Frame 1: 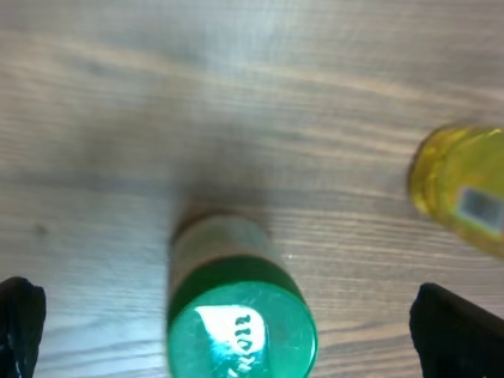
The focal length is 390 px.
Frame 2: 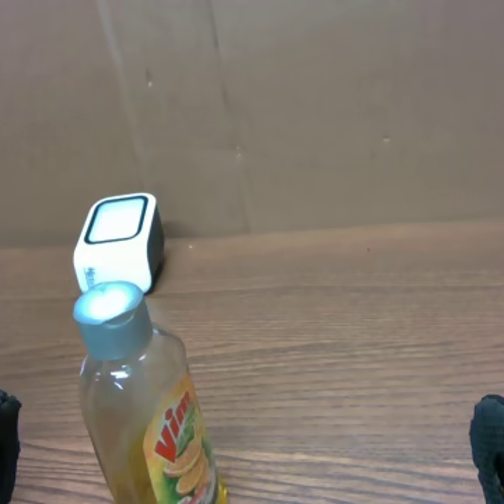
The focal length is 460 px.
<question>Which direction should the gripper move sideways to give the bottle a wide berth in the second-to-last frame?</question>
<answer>left</answer>
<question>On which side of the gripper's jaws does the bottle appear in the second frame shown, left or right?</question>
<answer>left</answer>
